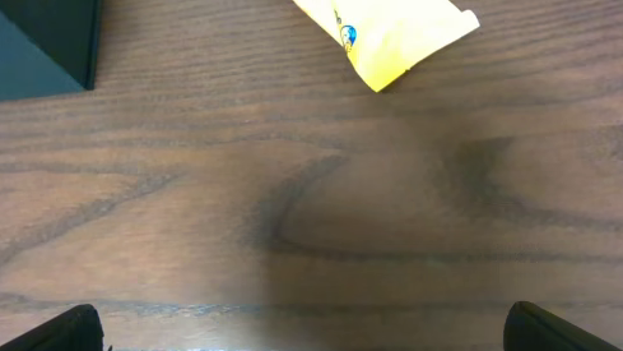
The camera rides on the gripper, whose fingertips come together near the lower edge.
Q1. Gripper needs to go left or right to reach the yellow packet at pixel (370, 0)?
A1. Right.

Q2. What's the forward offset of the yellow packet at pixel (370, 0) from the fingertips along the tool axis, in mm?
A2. Something like 134mm.

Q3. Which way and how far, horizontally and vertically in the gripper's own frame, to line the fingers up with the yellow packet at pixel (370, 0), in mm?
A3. It's 32mm right and 69mm up.

